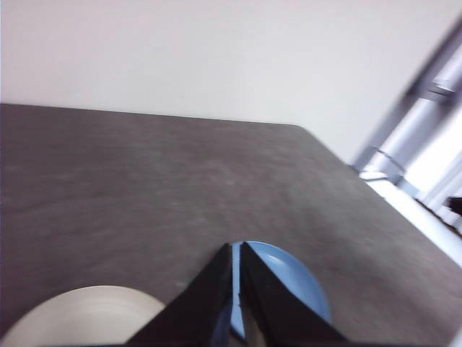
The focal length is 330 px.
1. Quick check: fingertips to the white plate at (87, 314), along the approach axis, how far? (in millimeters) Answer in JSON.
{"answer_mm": 208}
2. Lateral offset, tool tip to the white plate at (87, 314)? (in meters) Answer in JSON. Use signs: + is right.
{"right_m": -0.180}
